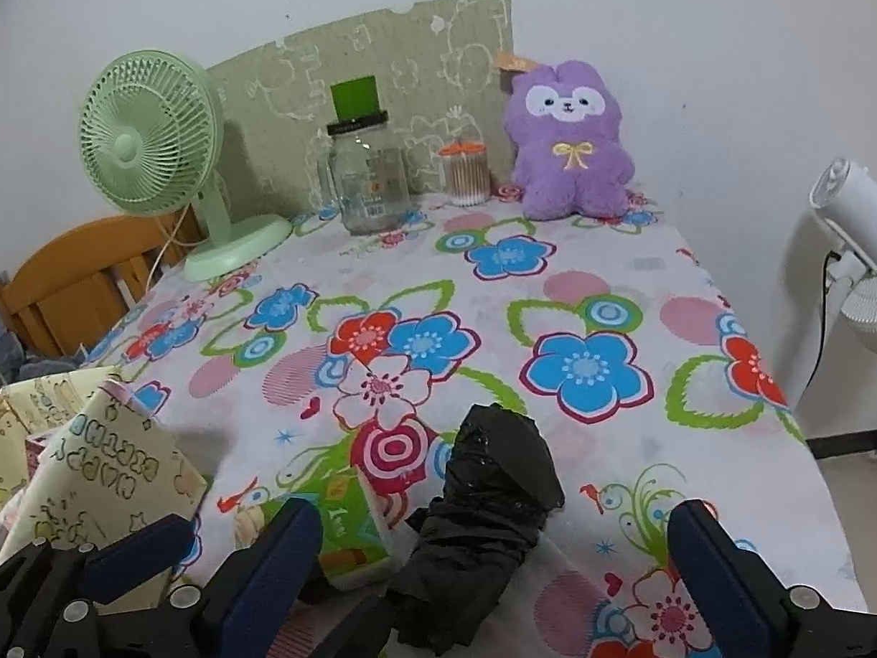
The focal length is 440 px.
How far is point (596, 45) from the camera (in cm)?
43.9
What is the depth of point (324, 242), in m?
0.49
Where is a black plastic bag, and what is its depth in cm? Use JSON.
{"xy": [479, 532], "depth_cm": 16.3}
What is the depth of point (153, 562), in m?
0.12
